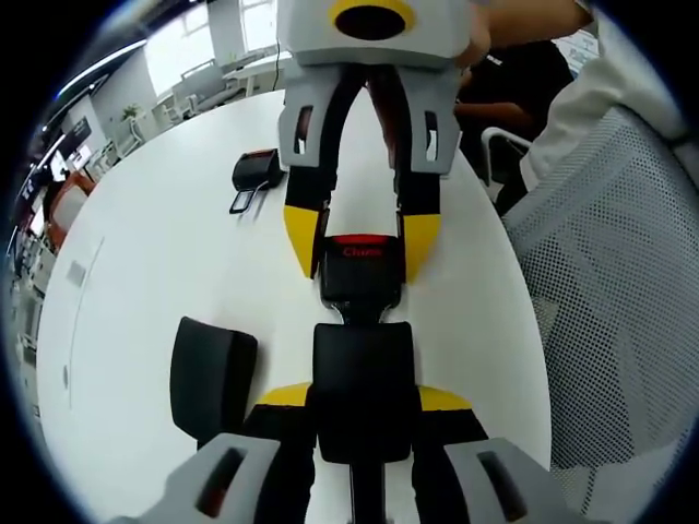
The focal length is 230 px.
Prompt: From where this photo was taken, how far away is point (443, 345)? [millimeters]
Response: 134 mm.

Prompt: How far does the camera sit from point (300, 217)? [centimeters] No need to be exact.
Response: 13 cm.

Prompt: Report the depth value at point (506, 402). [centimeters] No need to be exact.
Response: 11 cm.

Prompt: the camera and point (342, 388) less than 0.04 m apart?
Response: No.

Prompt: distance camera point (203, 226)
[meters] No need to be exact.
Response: 0.18 m.

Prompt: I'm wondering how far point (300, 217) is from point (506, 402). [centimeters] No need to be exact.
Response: 17 cm.

